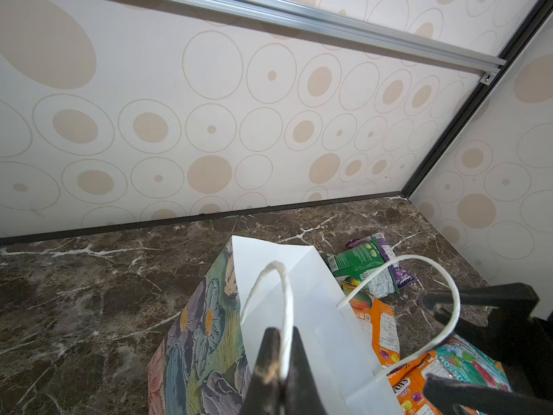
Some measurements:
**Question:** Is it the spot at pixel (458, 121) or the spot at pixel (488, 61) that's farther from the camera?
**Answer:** the spot at pixel (458, 121)

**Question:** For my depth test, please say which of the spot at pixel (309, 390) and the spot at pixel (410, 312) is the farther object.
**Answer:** the spot at pixel (410, 312)

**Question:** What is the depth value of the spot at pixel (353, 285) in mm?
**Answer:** ~507 mm

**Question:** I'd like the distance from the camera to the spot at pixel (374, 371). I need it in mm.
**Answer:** ~202 mm

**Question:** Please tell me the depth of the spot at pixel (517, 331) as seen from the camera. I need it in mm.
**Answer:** ~182 mm

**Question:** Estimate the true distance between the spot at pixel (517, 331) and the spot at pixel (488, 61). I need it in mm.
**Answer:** ~702 mm

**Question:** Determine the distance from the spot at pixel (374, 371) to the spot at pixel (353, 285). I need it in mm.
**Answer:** ~318 mm

